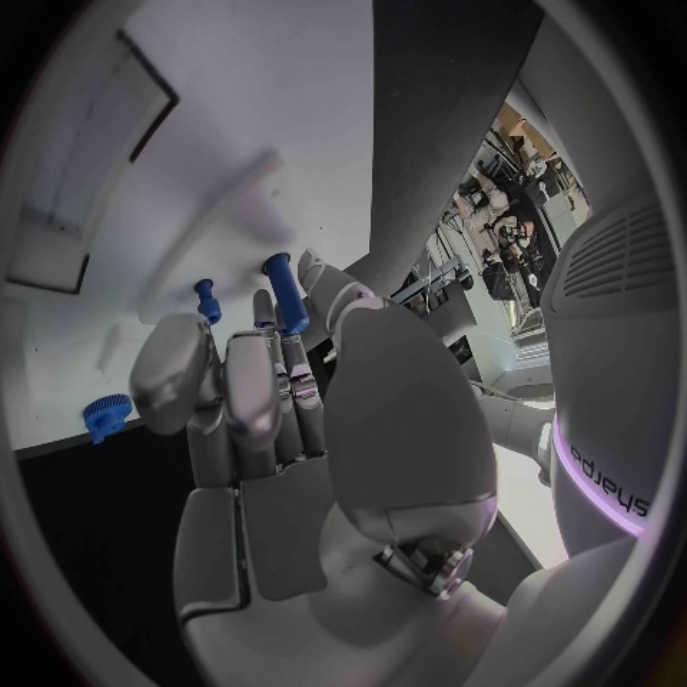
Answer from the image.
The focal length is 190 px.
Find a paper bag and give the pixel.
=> There isn't a paper bag in this view.
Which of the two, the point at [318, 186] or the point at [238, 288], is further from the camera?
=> the point at [238, 288]
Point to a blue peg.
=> [285, 294]
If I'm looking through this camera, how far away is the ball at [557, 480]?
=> I can't tell, because I don't see any ball.
